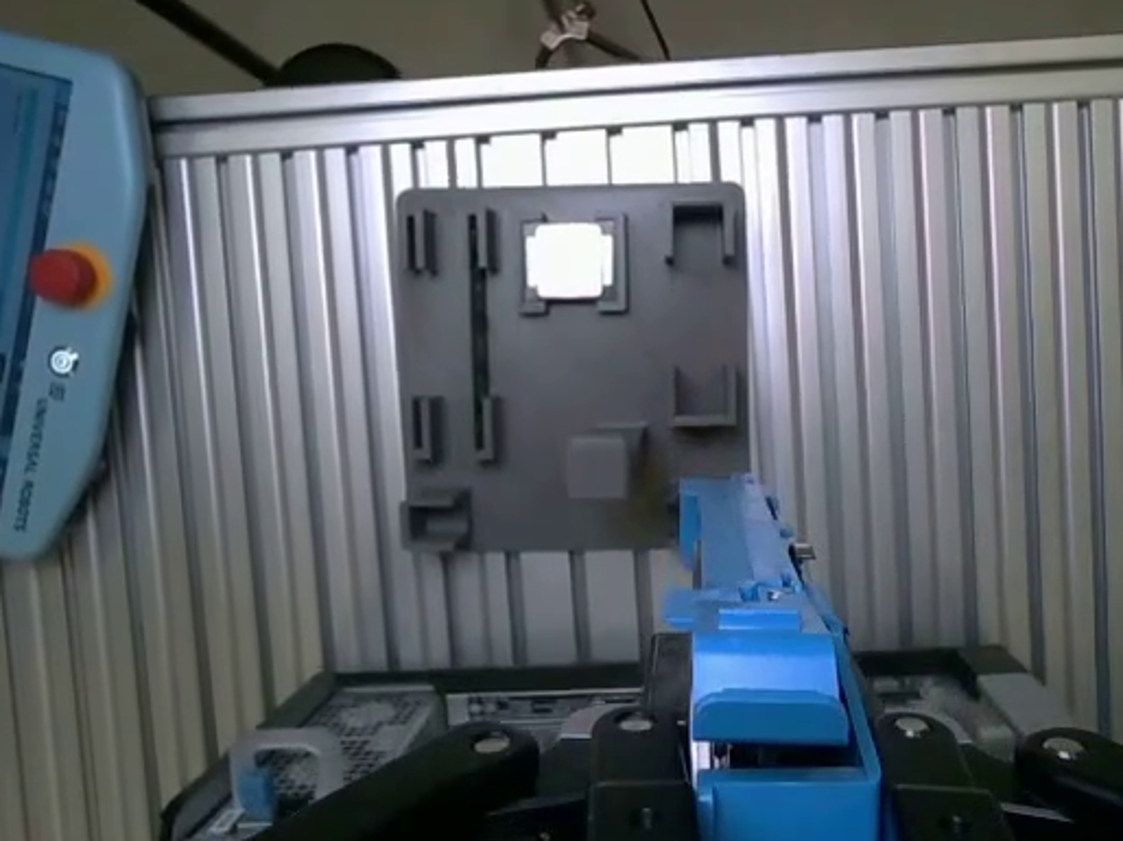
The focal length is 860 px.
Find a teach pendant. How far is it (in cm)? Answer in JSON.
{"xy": [31, 302], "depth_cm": 48.3}
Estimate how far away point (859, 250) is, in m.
0.51
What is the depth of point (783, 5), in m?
1.30
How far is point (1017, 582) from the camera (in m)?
0.52
